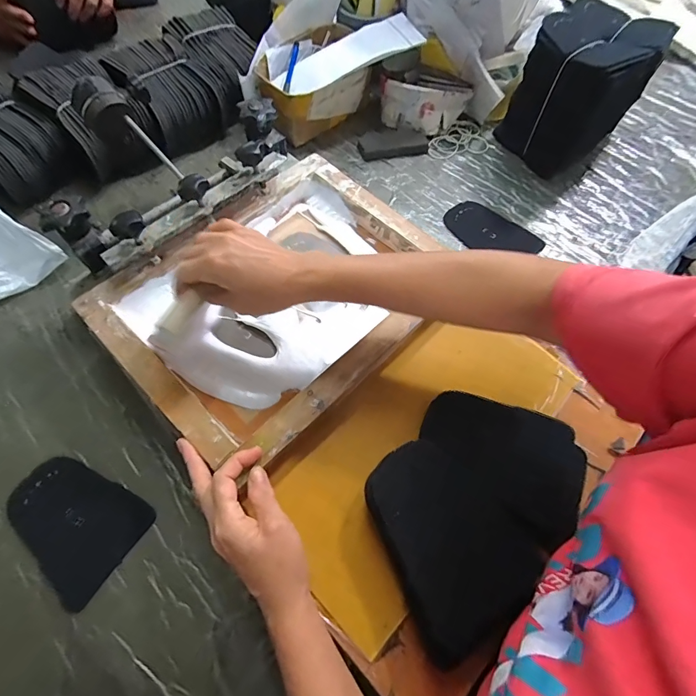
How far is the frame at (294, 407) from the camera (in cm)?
44.4
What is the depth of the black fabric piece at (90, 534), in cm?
39.4
